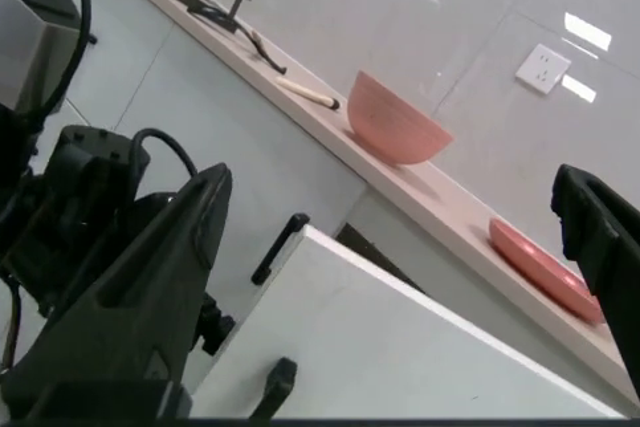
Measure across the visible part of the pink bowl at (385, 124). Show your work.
Physical size: about 12.0 cm
Edge pixels: (348, 98), (430, 156)
Apparent size = sqrt((430 - 348)^2 + (156 - 98)^2) = 100 px
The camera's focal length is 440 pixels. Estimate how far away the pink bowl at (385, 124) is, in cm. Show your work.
Distance from the camera = focal length * physical size / apparent size = 440 * 12.0 / 100 = 52.8 cm
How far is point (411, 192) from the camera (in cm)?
42.9
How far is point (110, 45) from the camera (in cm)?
67.9
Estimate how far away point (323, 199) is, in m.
0.478
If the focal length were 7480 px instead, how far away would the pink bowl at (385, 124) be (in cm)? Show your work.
Distance from the camera = focal length * physical size / apparent size = 7480 * 12.0 / 100 = 897.6 cm
